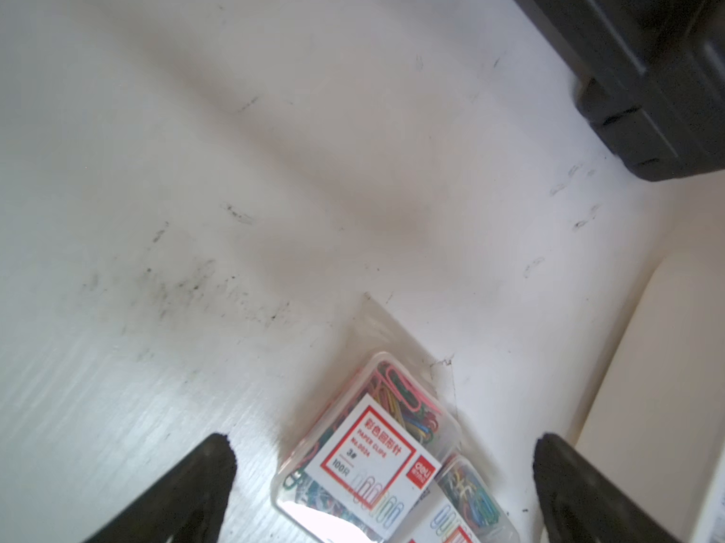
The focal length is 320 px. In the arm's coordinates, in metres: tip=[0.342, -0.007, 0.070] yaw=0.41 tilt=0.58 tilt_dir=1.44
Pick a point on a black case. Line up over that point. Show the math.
Black case: pixel (720, 61)
Going straight down, the gripper lands at: (359, 409)
Offset right in the image ≈ 0.137 m
Offset up in the image ≈ 0.129 m
Image right, in the arm's axes = (cos(yaw), sin(yaw)) = (cos(0.41), sin(0.41)) = (0.917, 0.399)
Image up, in the arm's axes = (-sin(yaw), cos(yaw)) = (-0.399, 0.917)
Move = offset right × image right + offset up × image up = 0.137 × (0.917, 0.399) + 0.129 × (-0.399, 0.917) = (0.074, 0.173) m
Target = tip + move = (0.342, -0.007) + (0.074, 0.173) = (0.416, 0.166) m
Length of the move = √(0.074² + 0.173²) = 0.188 m
Lined up before the move (within 0.02 m)? 0.188 ≥ 0.02, so no
